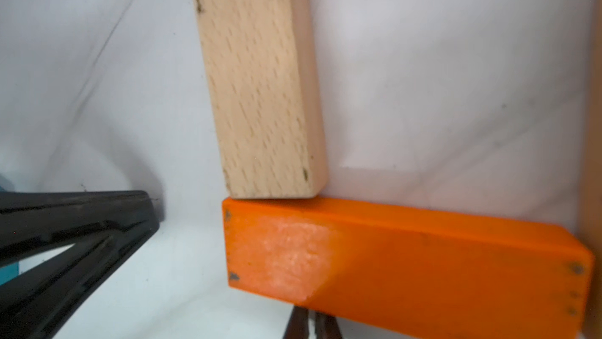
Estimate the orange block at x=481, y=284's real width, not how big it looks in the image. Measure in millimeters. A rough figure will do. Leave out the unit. 31
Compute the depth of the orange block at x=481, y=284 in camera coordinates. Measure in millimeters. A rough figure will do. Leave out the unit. 67
